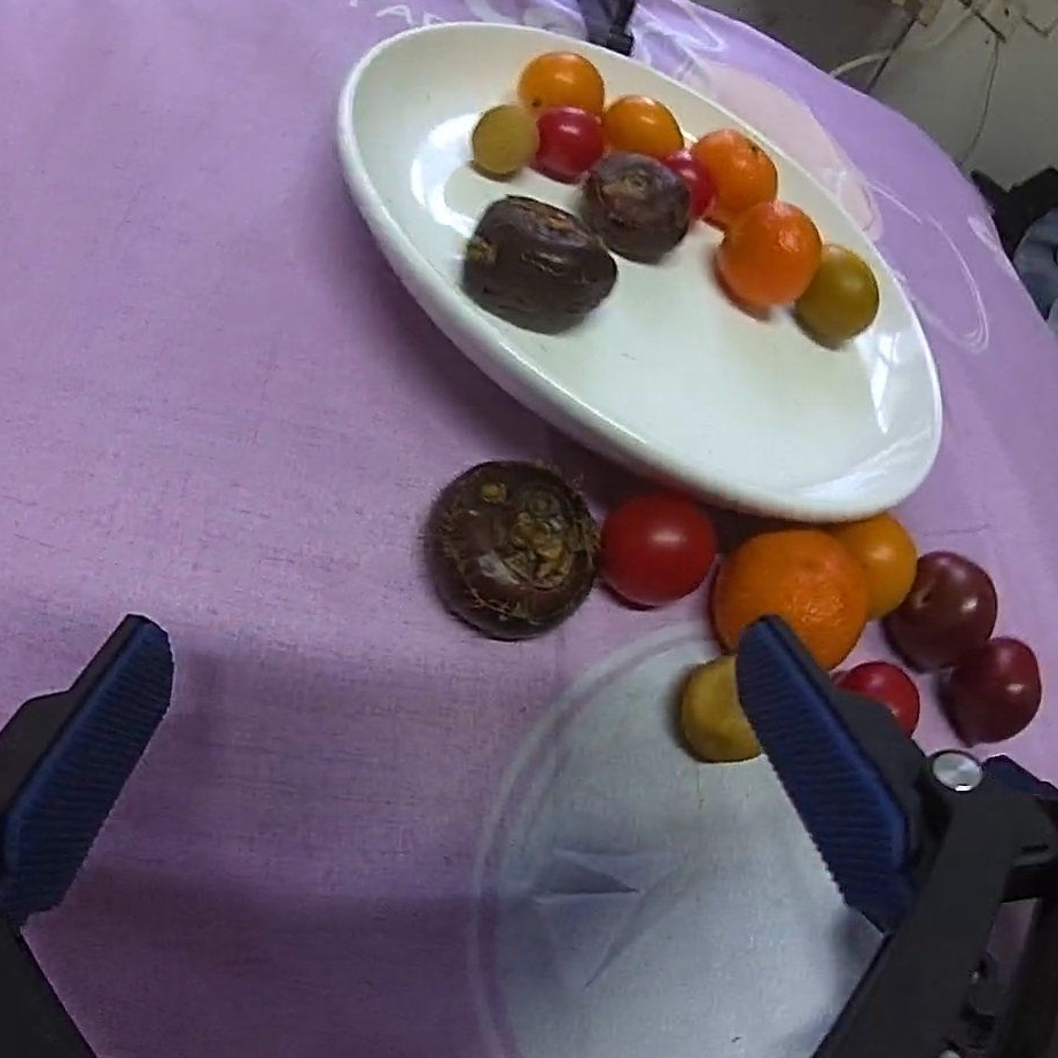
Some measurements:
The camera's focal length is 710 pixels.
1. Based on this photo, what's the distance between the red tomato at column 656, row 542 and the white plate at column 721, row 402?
Approx. 0.082 m
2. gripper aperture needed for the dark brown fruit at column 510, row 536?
Approx. 0.039 m
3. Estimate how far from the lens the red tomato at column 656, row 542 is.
Approx. 0.164 m
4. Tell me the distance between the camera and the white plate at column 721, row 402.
Approx. 0.225 m
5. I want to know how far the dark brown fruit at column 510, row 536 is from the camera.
Approx. 0.155 m
